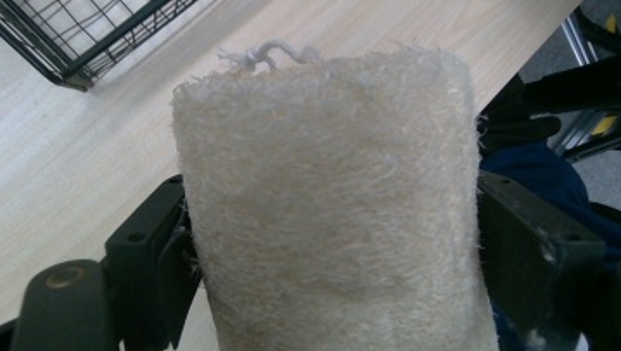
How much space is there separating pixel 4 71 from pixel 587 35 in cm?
157.7

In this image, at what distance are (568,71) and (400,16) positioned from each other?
0.372 meters

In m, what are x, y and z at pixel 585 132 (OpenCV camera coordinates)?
(1.035, -0.163, 1.432)

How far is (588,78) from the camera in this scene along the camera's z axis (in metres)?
0.485

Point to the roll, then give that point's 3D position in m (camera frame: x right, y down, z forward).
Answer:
(334, 222), at (0.004, 0.008, 0.068)

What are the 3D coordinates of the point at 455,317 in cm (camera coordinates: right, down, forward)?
(2.8, 2.7, 7.4)

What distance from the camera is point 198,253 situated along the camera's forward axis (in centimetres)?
7.8

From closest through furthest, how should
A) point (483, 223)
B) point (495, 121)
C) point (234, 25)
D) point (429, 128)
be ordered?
point (429, 128)
point (483, 223)
point (234, 25)
point (495, 121)

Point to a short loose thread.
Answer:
(274, 49)

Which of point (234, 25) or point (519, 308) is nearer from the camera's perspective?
point (519, 308)

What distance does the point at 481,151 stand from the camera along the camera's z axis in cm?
39.6

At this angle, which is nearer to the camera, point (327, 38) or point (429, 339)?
point (429, 339)

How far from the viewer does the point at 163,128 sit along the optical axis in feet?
0.745

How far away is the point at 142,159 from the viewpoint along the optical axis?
0.226 m

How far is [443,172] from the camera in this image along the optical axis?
6.8cm

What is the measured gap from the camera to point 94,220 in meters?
0.221

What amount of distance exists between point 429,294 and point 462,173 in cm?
2.4

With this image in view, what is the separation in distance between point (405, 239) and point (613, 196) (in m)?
1.992

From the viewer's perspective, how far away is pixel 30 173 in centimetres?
20.3
